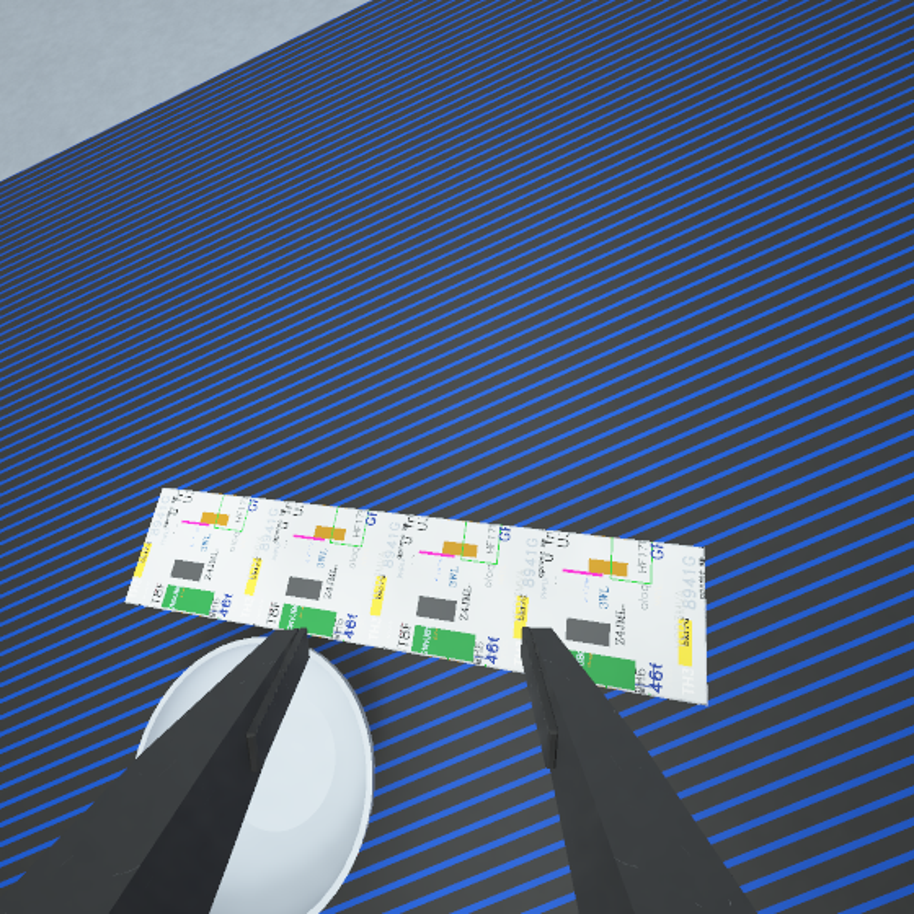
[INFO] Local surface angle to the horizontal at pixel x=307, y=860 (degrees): 34
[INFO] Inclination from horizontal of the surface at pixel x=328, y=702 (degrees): 29
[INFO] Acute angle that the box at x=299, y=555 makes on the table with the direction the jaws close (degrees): 8
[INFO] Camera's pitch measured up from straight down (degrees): 21
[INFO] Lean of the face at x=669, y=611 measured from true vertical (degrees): 90
